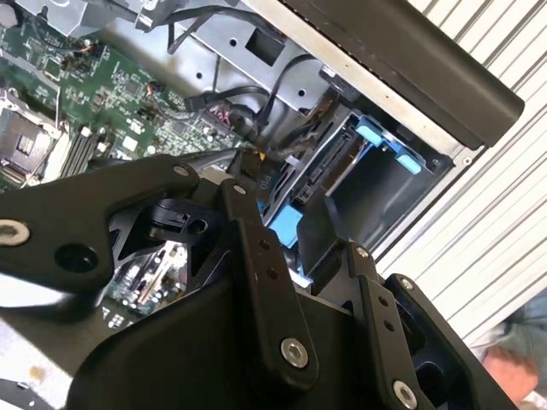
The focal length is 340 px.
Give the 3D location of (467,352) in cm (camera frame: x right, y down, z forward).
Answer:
(5.4, 4.1, 9.3)

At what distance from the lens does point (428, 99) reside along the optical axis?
181 mm

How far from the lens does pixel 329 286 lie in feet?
0.380

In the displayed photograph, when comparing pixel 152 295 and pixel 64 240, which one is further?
pixel 152 295

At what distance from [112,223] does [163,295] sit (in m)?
0.378

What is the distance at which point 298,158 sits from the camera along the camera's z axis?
0.269 meters

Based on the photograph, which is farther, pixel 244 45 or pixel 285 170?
pixel 285 170

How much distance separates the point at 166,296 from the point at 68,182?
15.04 inches

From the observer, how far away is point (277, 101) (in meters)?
0.343

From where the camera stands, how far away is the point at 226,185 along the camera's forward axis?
11.7cm

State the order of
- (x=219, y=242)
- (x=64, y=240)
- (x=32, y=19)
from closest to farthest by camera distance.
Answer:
(x=64, y=240) → (x=219, y=242) → (x=32, y=19)

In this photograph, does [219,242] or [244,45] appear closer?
[219,242]

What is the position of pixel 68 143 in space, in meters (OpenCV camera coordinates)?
(-0.217, -0.065, 0.358)

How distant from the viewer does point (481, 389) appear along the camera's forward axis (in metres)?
0.082

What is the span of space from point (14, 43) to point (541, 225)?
0.592 m

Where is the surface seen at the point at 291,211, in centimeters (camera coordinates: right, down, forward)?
(1.3, 0.5, 23.0)

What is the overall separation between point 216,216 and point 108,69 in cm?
29.7

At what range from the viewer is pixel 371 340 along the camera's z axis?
77 millimetres

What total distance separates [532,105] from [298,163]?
0.861 feet

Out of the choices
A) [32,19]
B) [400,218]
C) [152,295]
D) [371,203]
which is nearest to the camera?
[400,218]

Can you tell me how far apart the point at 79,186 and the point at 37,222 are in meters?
0.016

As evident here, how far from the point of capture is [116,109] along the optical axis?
34.5cm

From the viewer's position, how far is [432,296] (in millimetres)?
433
